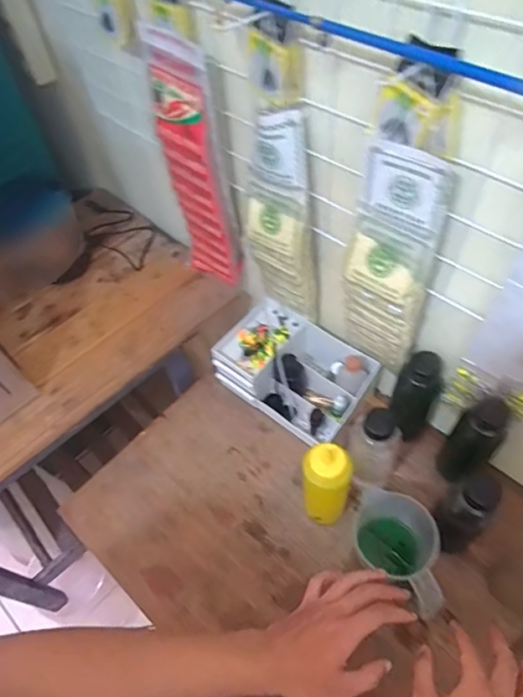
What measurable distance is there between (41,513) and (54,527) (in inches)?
1.64

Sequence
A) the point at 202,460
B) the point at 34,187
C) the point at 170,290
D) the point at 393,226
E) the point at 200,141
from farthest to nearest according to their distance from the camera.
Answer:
the point at 34,187, the point at 170,290, the point at 202,460, the point at 200,141, the point at 393,226

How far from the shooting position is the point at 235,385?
81.8 centimetres

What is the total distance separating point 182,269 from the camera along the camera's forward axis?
3.016ft

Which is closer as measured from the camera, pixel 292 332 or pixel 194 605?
pixel 194 605

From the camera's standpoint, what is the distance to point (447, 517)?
63.7 centimetres

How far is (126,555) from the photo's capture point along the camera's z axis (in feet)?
2.354

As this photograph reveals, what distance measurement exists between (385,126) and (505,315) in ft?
0.757

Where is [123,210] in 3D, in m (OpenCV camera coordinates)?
(-0.281, -0.281, 1.006)

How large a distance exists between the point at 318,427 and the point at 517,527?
30.4 cm

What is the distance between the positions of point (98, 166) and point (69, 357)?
443mm

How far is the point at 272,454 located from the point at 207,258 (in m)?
0.363

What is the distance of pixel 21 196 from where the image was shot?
1.005 m

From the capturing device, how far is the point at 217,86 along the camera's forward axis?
0.595 metres

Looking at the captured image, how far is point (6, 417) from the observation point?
2.496 feet

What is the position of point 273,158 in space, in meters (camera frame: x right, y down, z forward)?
(0.014, -0.221, 0.575)

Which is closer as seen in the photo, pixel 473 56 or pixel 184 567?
pixel 473 56

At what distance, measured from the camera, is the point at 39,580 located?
103.1 cm

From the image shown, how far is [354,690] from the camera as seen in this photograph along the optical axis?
1.512ft

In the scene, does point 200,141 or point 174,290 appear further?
point 174,290

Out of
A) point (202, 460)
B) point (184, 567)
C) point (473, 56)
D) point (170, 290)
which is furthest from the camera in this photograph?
point (170, 290)

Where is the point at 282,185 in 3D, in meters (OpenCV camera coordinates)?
(0.025, -0.200, 0.606)

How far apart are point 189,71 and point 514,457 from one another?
65.3 cm
